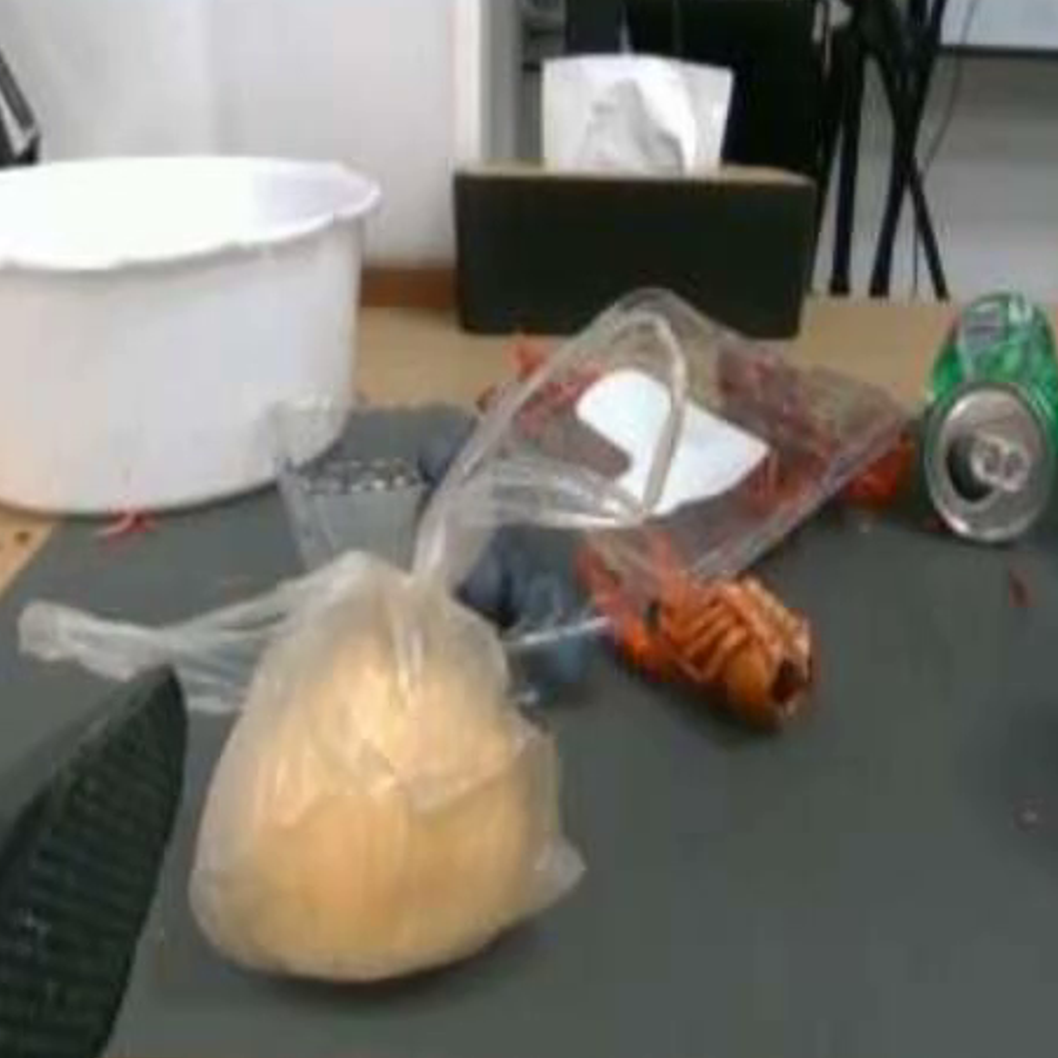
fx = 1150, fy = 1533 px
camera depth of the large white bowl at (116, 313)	457 mm
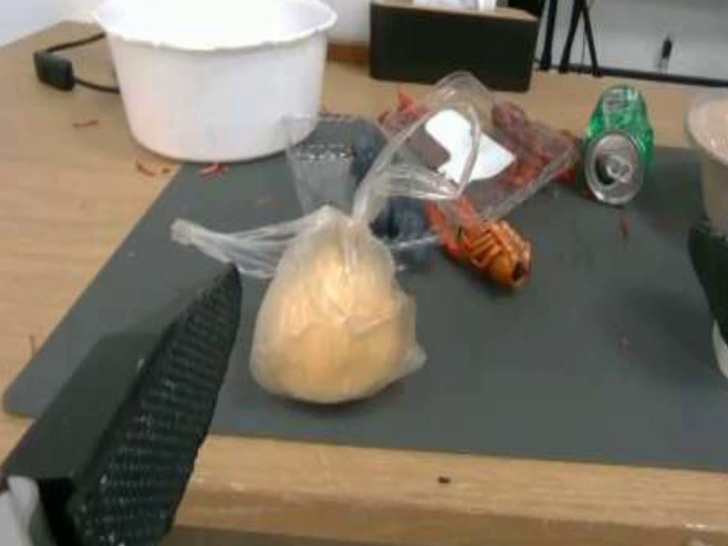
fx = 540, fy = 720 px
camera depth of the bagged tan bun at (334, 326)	271 mm
